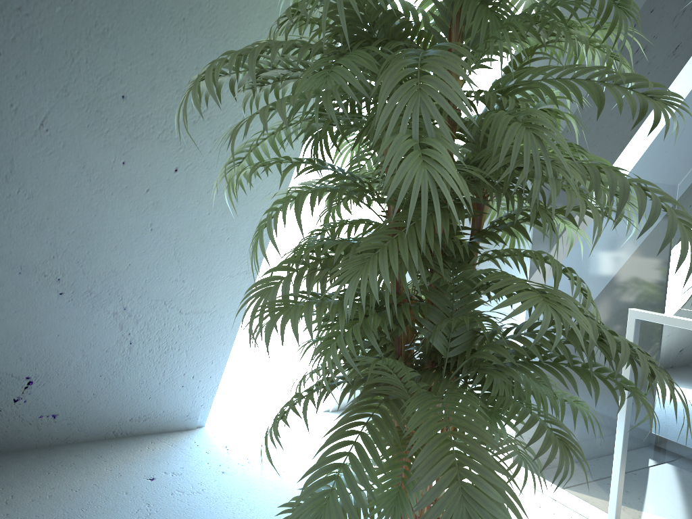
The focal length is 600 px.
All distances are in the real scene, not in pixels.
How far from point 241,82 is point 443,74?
54 centimetres

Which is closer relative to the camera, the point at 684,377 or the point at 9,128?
the point at 9,128

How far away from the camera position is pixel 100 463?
101 inches

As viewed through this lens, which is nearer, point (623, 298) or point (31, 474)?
point (623, 298)

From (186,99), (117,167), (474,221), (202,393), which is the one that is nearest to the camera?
(186,99)

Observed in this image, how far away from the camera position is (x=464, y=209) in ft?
3.77

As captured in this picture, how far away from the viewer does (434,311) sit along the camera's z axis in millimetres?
1197

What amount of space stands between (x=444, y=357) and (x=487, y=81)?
137 cm

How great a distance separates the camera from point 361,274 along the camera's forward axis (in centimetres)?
103

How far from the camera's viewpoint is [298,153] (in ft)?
6.78

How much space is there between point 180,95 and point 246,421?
75.5 inches

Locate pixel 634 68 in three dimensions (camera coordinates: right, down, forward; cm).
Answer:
(105, -69, 218)

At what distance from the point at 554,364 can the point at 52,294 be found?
1733 mm

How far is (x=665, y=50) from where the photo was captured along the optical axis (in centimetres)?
208

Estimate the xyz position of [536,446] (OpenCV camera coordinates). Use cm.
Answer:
(82, 80, 256)

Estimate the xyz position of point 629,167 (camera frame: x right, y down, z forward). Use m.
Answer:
(1.04, -0.34, 2.19)

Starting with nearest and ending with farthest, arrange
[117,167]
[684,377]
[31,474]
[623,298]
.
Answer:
[117,167] < [684,377] < [623,298] < [31,474]

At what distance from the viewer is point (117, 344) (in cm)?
239

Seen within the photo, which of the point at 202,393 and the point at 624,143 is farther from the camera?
the point at 202,393

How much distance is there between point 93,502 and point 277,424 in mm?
1308

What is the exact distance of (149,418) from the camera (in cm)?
282

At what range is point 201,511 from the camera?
2.21 metres

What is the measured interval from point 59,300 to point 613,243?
203 centimetres
